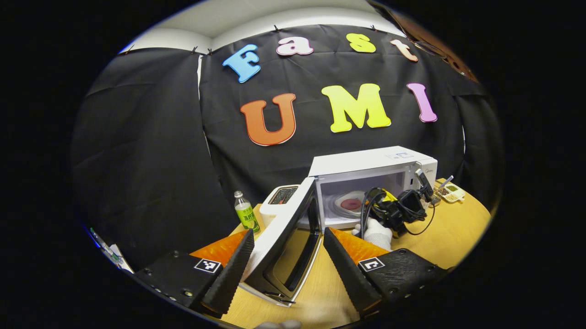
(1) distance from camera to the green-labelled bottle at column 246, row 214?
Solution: 44.0 cm.
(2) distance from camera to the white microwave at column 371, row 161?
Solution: 39.6 cm.
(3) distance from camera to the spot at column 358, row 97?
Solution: 60.7 cm.
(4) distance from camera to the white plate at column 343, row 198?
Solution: 52.4 cm.
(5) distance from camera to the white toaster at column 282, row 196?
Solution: 46.0 cm.
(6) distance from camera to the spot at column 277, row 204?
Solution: 41.0 cm.
